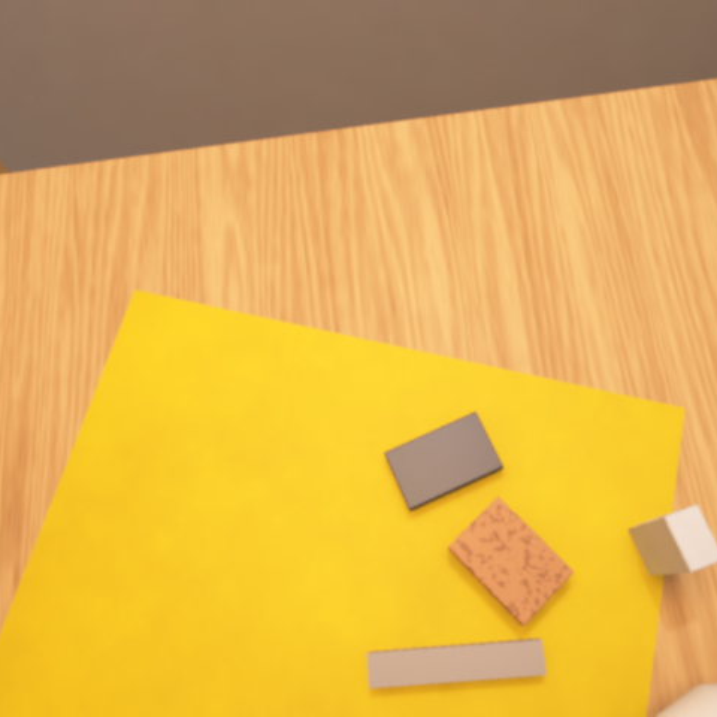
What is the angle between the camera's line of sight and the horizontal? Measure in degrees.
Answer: 70 degrees
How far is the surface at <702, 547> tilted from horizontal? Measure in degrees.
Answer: 0 degrees
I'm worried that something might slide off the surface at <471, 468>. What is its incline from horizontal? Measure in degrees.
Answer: 0 degrees
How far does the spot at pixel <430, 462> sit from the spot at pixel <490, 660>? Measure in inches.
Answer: 4.4 in
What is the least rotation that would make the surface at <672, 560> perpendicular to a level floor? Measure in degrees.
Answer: 0 degrees
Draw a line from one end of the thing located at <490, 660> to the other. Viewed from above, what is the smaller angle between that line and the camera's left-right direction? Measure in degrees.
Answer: 4 degrees
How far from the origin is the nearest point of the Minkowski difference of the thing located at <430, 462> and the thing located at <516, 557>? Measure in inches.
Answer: 0.6 in
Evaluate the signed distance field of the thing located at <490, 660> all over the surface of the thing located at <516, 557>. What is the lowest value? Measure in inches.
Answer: 0.3 in
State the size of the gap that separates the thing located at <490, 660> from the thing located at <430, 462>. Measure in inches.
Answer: 2.9 in
